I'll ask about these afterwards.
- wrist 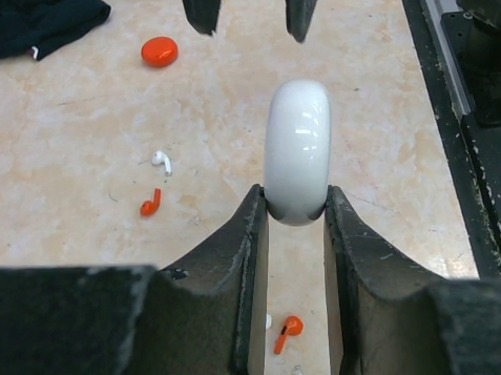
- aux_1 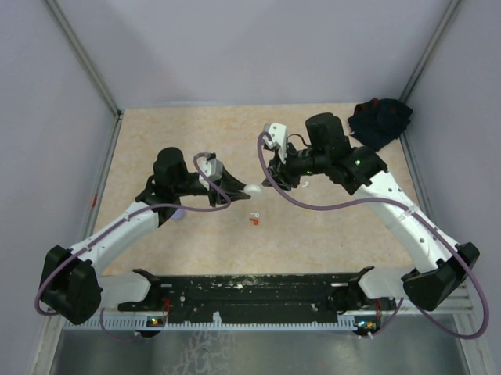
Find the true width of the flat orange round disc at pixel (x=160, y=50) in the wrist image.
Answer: Somewhere near 49 millimeters.
